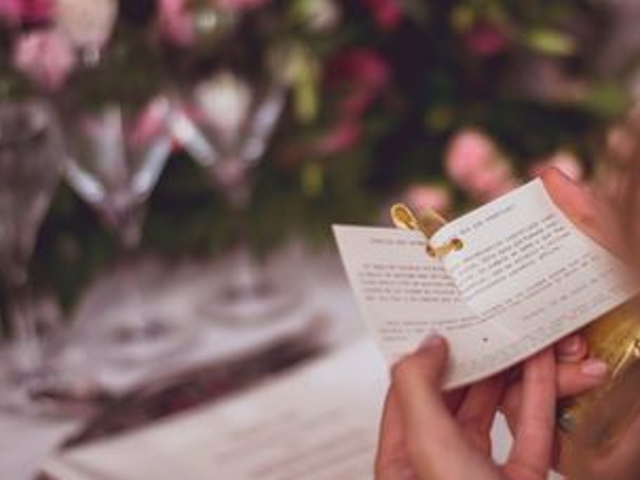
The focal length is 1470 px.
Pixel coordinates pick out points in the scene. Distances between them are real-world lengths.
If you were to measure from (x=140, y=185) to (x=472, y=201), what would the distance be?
16.3 inches

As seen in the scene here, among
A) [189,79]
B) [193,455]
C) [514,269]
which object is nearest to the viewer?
[514,269]

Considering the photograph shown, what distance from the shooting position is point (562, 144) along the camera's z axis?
184 centimetres

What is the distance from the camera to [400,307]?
3.33 feet

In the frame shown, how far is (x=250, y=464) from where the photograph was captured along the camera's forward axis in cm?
128

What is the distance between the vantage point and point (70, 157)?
154 cm

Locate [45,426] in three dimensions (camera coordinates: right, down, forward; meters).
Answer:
(-0.27, 0.18, 1.44)

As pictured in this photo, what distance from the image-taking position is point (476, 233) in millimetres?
1090

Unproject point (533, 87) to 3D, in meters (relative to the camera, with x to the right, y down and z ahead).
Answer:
(0.30, -0.22, 2.07)

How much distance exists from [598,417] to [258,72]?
2.26ft

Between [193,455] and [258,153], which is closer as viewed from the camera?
[193,455]

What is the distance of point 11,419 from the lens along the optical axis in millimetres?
1466

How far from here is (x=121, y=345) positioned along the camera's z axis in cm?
162

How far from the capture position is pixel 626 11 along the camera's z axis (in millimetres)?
2371

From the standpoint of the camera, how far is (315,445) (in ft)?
4.30

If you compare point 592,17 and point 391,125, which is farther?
point 592,17

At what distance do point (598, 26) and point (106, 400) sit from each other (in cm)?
105

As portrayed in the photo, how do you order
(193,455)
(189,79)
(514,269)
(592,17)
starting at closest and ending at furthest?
(514,269) < (193,455) < (189,79) < (592,17)

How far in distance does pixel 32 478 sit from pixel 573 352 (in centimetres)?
53

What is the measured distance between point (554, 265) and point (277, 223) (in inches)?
26.4

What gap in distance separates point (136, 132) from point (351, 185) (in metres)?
0.31

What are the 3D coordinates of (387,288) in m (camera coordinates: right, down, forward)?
(0.05, 0.03, 1.02)
